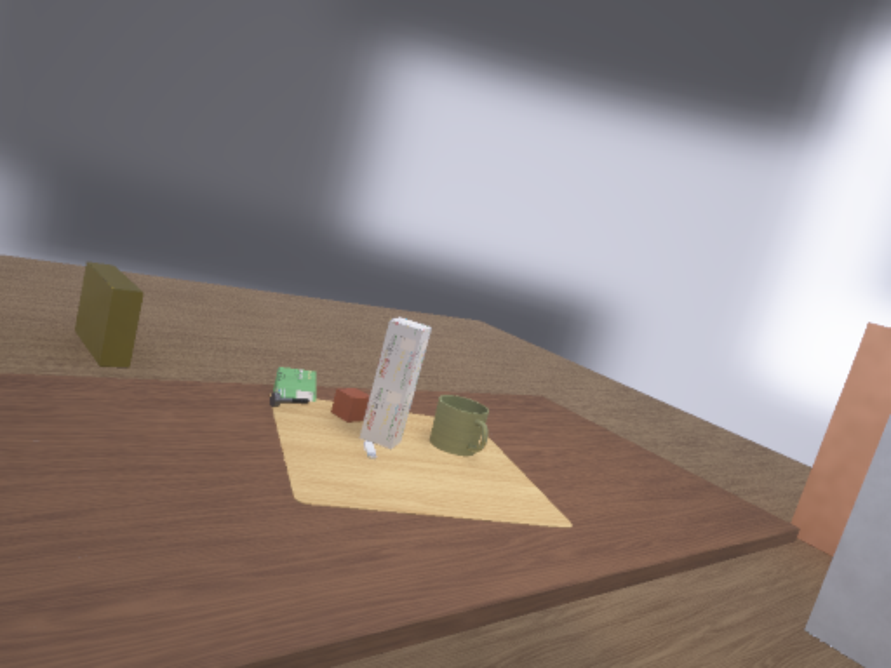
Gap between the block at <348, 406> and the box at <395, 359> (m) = 0.039 metres
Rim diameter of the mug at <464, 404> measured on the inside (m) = 0.081 metres
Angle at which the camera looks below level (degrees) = 10°
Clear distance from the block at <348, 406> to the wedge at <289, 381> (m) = 0.050 metres
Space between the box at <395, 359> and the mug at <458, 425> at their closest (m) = 0.056 metres
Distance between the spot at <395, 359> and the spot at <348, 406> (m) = 0.142 metres
